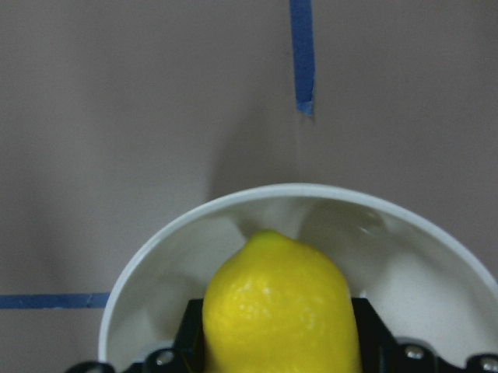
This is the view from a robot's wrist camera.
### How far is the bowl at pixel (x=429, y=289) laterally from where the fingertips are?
Right: 7.7 cm

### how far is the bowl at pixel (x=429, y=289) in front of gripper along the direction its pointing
2.0 cm

